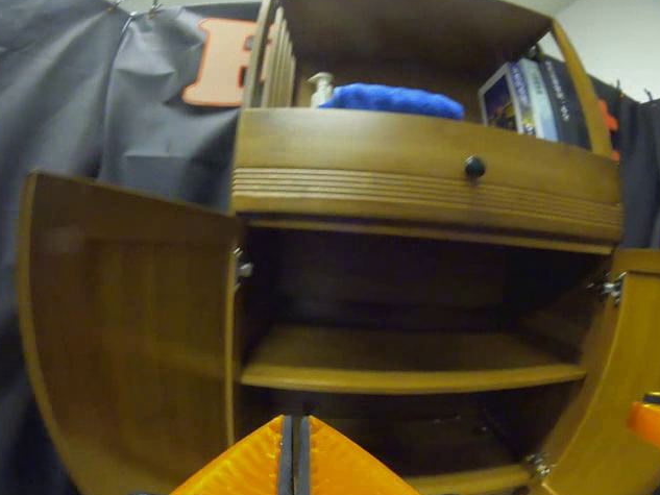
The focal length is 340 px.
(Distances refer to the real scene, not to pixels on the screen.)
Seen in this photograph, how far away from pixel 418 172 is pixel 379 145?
0.147 feet

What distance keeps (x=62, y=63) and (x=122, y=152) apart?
0.303 metres

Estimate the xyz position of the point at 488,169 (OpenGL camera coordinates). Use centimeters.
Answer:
(15.0, 8.4, -28.2)

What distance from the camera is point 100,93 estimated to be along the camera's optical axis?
0.474 m

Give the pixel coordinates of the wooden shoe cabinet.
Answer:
(429, 188)

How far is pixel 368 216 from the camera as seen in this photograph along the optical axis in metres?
0.287

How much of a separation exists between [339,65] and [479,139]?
346 mm

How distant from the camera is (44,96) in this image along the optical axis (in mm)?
404

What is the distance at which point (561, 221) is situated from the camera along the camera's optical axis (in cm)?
27.8

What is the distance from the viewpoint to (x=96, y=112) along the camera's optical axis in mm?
474

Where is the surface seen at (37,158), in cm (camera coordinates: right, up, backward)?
(-52.0, 19.5, -40.9)

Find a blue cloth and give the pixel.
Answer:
(391, 99)

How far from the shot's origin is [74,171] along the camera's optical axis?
1.512ft

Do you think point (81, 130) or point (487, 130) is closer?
point (487, 130)

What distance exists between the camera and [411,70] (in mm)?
500

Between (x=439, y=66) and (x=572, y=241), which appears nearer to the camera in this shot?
(x=572, y=241)

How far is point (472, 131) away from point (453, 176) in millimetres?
59

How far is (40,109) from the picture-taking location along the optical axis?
40.1 centimetres
